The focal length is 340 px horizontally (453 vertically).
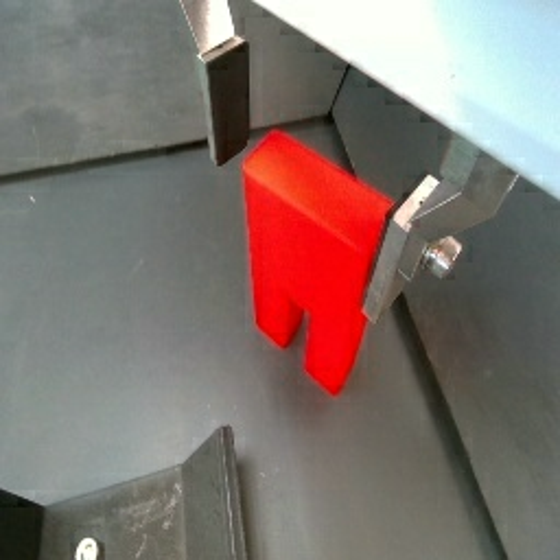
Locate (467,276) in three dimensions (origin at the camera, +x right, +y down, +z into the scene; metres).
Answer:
(0.112, -0.003, 0.197)

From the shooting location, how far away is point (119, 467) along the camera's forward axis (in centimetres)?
19.0

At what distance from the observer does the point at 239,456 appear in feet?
0.628

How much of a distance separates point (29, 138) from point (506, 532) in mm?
383

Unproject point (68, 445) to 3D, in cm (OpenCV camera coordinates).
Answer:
(-11.8, 7.0, 19.5)

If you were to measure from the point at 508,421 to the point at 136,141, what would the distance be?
30.4 cm

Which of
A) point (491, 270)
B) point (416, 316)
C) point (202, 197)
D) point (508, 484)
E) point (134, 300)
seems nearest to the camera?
point (508, 484)

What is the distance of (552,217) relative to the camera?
0.569ft

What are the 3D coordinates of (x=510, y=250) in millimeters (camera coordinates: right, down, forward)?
(129, -13, 184)

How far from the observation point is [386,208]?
0.433 ft

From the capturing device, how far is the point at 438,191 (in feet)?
0.331

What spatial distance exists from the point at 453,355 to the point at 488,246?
0.050m

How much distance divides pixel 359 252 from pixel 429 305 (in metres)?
0.107

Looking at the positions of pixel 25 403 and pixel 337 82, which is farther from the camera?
pixel 337 82

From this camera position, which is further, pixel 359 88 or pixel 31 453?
pixel 359 88

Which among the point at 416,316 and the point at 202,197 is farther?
the point at 202,197

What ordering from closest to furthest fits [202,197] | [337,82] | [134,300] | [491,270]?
[491,270] → [134,300] → [202,197] → [337,82]

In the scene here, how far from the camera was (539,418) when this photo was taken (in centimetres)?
16.1

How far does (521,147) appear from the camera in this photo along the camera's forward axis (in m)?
0.063

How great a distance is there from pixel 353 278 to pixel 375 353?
97mm

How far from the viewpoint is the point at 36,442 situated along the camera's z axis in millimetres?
196

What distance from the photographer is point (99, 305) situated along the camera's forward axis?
0.777 ft

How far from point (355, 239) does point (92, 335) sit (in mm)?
184
